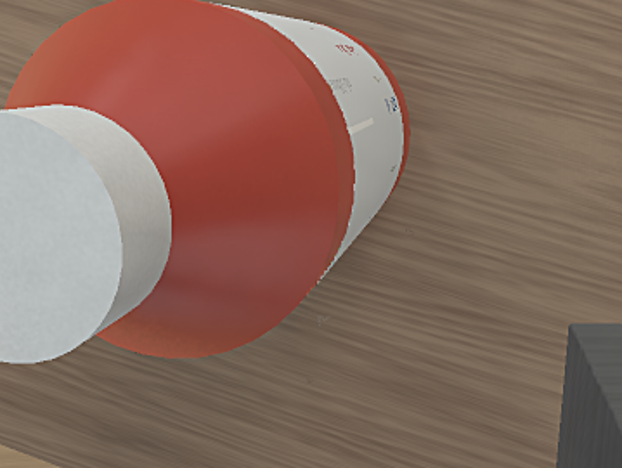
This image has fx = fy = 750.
Q: How far into the scene is the bottle at column 151, row 184, counting from the camera? No need to be exact.
A: approx. 0.09 m
Q: How far is the spot at column 103, row 207 from where the picture was taken? No need to be exact.
A: approx. 0.09 m
Q: Looking at this photo, what's the depth of the spot at column 461, row 73? No need to be exact.
A: approx. 0.20 m
